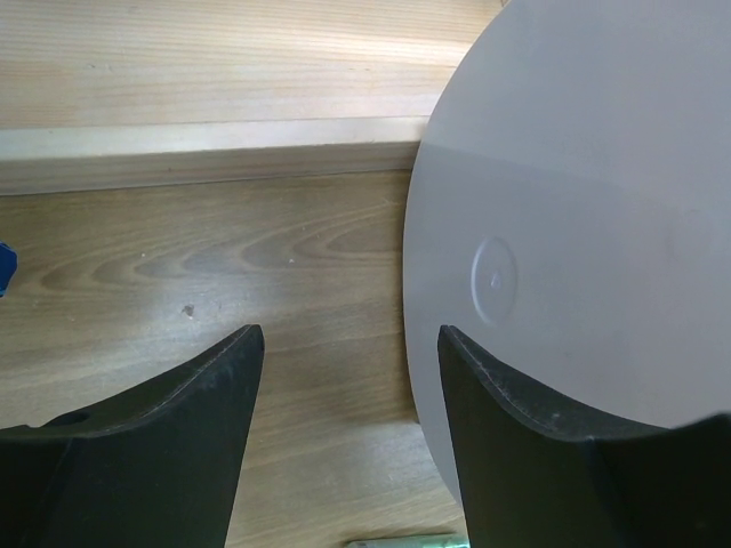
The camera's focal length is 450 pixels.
Need depth of pixel column 210, row 475 from the camera. Answer: 10.2 centimetres
In this picture, how far from the camera is pixel column 75, row 48? Answer: 27.2 centimetres
I want to know how far pixel column 505, row 190 is from pixel column 372, row 433. Answer: 19.4 centimetres
